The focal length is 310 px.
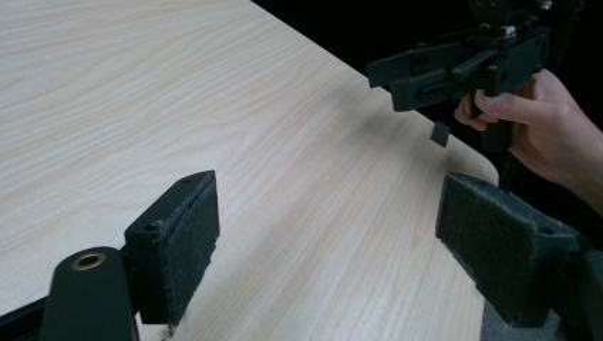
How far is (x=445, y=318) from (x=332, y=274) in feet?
0.294

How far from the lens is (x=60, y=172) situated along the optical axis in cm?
19.0

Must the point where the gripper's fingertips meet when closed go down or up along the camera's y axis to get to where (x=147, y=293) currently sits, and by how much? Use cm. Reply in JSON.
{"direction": "down", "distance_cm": 2.0}

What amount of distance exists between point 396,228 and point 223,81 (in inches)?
8.23

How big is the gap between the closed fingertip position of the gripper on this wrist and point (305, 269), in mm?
109

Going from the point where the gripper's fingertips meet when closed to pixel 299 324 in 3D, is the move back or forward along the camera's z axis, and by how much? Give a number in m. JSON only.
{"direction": "forward", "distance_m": 0.069}

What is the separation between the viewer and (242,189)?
0.229 meters

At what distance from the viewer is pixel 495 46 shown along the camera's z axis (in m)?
0.236

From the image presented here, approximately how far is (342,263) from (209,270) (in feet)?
0.297

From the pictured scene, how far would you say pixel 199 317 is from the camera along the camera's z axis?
0.167m

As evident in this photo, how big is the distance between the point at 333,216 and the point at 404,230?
0.214ft

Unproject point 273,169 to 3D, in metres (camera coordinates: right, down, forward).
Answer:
(-0.023, -0.001, 0.251)

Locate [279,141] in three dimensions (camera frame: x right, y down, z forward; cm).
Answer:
(-2.0, -2.6, 27.4)

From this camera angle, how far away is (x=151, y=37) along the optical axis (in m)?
0.306

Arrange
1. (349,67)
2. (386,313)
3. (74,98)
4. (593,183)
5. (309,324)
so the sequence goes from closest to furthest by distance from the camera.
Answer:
1. (309,324)
2. (386,313)
3. (74,98)
4. (593,183)
5. (349,67)

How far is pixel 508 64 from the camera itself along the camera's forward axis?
218 mm

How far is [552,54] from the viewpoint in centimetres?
23.4

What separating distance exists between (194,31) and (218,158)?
0.182 meters

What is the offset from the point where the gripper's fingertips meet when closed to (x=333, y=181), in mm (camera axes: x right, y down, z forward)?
(18, 1, 153)

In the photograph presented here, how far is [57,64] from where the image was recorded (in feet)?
0.798

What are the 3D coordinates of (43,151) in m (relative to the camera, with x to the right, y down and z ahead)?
(-0.165, -0.012, 0.195)

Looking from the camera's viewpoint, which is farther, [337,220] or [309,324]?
[337,220]

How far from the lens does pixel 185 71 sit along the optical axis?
290mm

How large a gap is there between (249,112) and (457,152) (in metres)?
0.249

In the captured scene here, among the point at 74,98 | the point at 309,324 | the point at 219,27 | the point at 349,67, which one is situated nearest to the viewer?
the point at 309,324

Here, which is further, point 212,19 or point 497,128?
point 212,19

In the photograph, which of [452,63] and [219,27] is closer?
[452,63]
